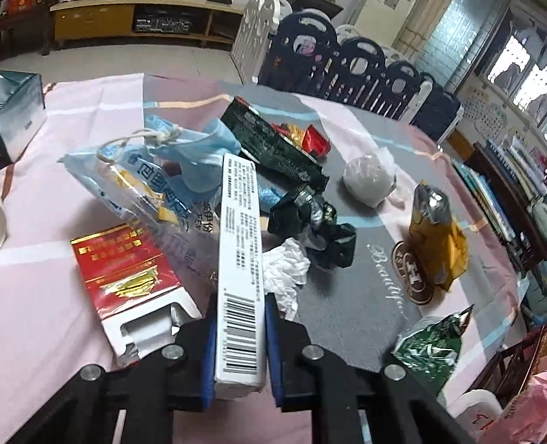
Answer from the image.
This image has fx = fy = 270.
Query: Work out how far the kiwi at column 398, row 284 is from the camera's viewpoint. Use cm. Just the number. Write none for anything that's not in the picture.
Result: none
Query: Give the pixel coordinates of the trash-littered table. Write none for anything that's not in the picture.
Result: column 33, row 347
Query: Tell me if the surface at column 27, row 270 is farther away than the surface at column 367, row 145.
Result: No.
